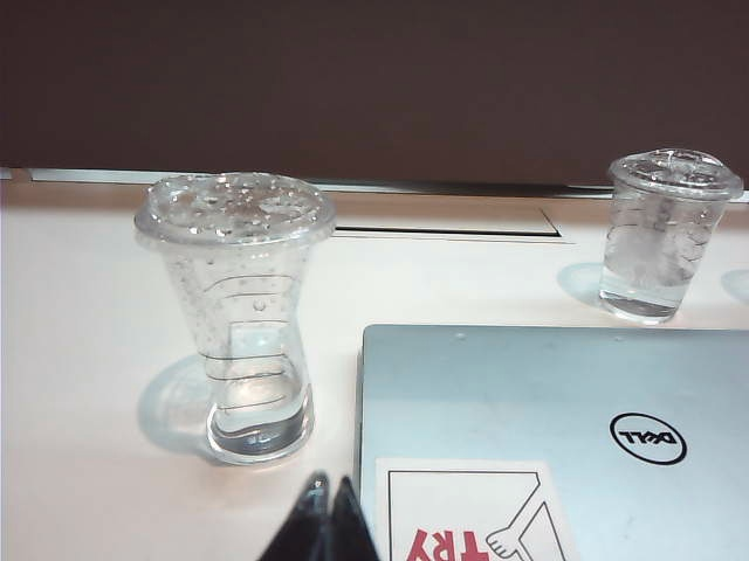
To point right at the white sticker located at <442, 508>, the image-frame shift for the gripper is down.
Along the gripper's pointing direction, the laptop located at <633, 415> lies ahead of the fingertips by 181 millimetres.
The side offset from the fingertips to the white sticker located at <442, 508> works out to 37 millimetres right.
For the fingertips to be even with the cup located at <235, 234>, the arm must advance 145 millimetres.
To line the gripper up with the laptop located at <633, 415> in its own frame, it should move 159 millimetres right and 149 millimetres down.
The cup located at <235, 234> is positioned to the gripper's left.
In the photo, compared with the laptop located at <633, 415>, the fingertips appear lower.
